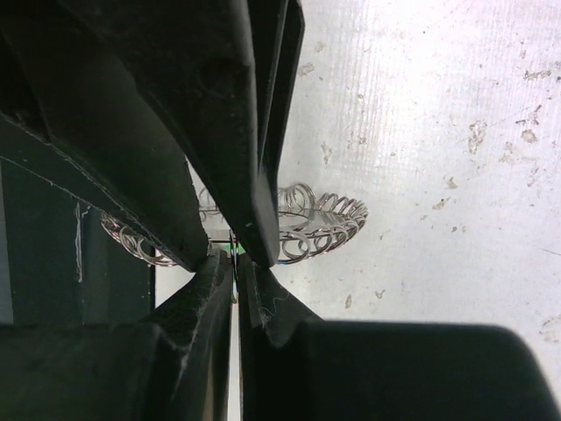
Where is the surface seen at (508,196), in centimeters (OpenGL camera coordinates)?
(15.5, 1.0, -27.6)

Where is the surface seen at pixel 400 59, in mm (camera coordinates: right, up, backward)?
(79, 101, -261)

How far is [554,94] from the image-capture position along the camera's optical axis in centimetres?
26.0

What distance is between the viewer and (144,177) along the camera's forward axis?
95 millimetres

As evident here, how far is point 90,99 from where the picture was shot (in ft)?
0.253

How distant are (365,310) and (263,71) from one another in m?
0.243

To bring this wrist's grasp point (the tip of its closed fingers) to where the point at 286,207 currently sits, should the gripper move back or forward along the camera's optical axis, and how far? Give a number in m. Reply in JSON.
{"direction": "forward", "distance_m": 0.138}

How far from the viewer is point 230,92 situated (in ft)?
0.206

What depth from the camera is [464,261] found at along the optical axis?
288mm

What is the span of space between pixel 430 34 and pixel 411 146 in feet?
0.237

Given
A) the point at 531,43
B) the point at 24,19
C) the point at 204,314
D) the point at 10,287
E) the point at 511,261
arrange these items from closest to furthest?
1. the point at 24,19
2. the point at 204,314
3. the point at 531,43
4. the point at 511,261
5. the point at 10,287

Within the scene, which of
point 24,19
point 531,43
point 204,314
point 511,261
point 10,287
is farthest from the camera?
point 10,287

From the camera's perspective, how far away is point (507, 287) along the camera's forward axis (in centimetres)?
28.9

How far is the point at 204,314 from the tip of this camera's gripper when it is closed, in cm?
6.7

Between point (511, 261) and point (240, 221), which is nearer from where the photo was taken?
point (240, 221)

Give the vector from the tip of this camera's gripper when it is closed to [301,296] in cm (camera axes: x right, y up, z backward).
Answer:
(3.3, -4.9, -15.4)

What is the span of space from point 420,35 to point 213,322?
0.246 meters

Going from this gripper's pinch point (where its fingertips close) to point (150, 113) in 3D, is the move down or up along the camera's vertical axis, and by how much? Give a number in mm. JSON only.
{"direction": "up", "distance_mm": 44}

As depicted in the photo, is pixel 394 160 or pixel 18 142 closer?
pixel 18 142

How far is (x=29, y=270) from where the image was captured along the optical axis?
314mm

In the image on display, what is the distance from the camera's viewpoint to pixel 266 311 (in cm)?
8.4

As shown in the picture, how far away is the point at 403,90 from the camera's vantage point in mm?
265

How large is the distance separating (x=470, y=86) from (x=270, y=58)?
21.3 centimetres

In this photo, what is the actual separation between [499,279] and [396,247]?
0.247 feet

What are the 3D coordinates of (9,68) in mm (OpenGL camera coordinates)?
(-45, 24, -59)

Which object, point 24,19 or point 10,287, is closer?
point 24,19

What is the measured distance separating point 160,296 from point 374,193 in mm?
189
